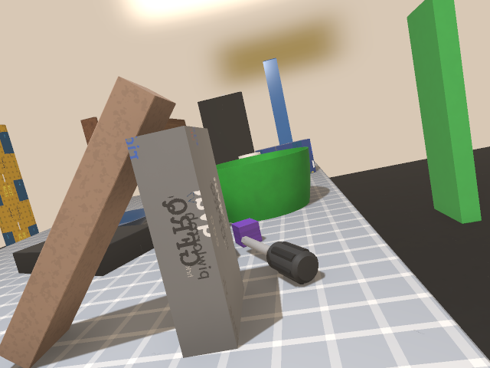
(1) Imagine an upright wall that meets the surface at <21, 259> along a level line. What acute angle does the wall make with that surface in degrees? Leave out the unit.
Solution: 0
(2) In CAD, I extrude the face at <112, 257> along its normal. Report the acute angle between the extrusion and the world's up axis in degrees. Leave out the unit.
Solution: 90
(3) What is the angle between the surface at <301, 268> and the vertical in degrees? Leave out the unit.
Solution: 1
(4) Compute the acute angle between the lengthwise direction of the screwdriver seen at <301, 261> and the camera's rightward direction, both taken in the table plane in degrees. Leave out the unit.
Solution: 65
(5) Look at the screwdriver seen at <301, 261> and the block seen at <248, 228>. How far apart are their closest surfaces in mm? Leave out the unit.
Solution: 16
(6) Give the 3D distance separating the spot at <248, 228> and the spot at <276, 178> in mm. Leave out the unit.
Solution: 115
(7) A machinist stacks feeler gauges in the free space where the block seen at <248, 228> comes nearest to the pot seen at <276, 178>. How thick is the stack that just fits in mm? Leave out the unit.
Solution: 70
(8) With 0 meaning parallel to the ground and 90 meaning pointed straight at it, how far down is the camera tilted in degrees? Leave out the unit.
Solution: 8
